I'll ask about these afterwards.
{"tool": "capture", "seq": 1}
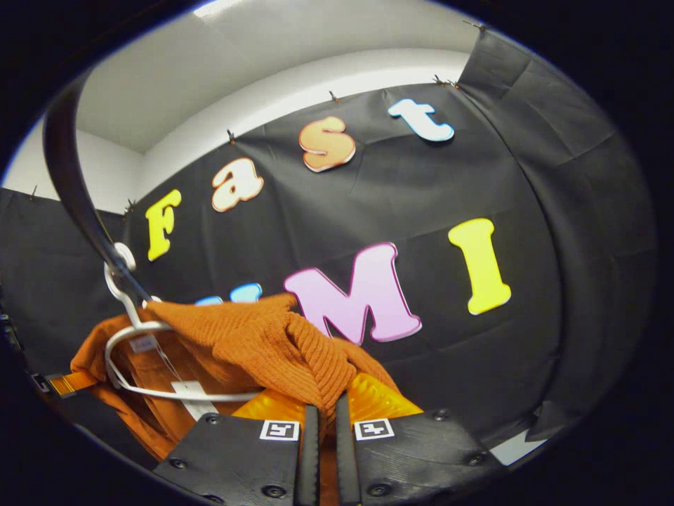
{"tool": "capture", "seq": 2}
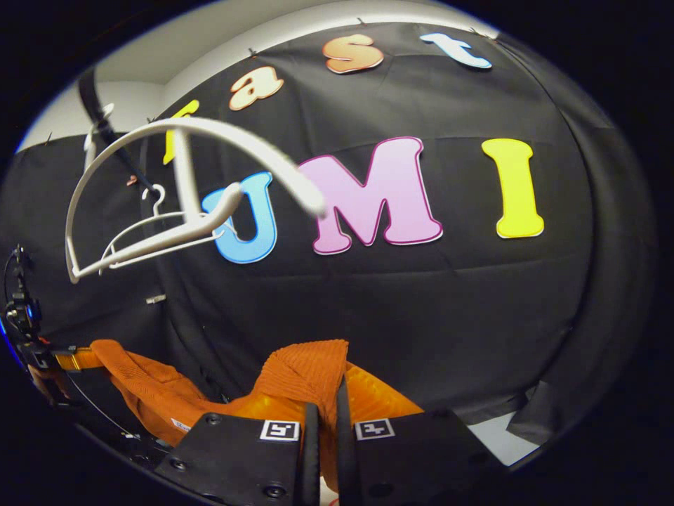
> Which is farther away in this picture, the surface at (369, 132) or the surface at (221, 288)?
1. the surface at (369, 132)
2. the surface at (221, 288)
2
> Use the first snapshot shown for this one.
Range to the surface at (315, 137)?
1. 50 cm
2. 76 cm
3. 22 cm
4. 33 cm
2
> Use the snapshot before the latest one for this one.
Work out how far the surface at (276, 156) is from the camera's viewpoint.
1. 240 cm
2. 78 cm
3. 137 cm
2
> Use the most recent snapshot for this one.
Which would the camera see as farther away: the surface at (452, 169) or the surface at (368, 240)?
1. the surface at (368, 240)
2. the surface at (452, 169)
1
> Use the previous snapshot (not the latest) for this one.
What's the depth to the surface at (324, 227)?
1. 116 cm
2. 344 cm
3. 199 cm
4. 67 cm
4
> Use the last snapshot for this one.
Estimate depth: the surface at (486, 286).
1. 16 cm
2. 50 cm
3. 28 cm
2
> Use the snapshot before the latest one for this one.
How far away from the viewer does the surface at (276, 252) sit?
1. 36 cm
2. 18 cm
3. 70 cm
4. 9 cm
3
